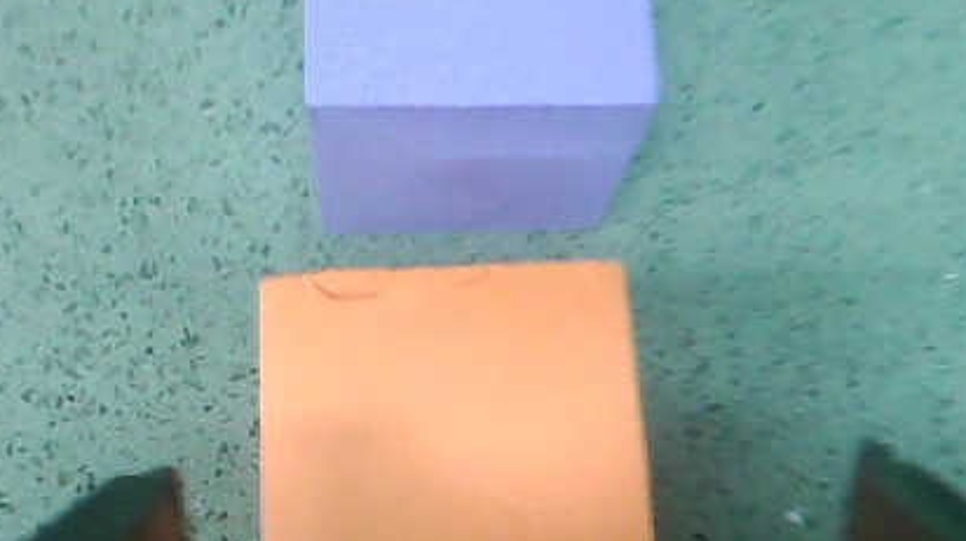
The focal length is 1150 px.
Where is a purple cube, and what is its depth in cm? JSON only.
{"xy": [479, 29], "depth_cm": 19.4}
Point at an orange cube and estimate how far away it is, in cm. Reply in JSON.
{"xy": [453, 497], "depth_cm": 17.1}
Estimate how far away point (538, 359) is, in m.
0.179
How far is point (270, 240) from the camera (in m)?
0.243
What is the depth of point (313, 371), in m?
0.175
